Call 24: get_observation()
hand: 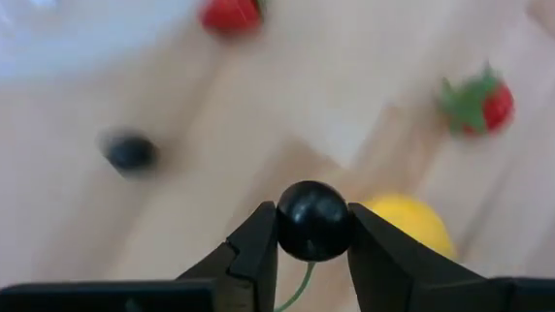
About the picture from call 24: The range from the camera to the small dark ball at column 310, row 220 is 9 cm.
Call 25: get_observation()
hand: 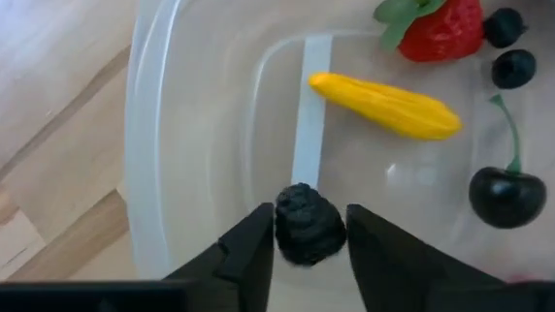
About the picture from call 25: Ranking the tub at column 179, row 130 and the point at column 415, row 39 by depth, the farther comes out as the tub at column 179, row 130.
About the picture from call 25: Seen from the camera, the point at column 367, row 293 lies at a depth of 8 cm.
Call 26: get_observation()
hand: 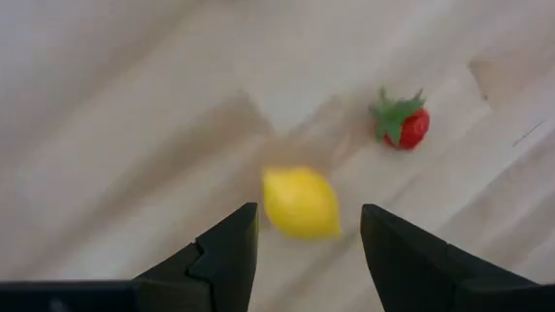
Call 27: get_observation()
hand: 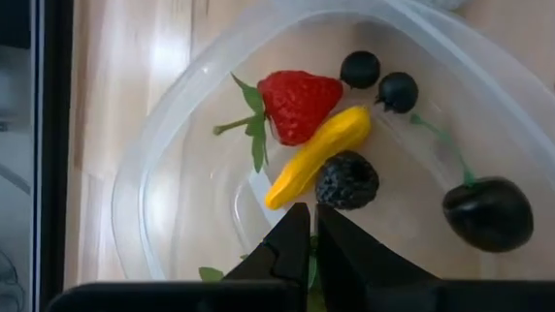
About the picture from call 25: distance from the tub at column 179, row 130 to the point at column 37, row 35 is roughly 10 cm
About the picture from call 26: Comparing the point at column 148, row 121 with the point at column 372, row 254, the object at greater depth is the point at column 148, row 121.
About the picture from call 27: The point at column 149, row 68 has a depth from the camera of 21 cm.
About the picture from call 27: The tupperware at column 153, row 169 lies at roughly 22 cm from the camera.
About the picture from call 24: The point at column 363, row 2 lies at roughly 20 cm from the camera.
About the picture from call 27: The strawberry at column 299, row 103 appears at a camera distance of 12 cm.
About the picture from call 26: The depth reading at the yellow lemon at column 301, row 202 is 20 cm.
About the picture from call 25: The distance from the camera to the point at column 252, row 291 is 7 cm.
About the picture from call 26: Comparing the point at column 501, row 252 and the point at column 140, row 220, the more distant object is the point at column 501, row 252.
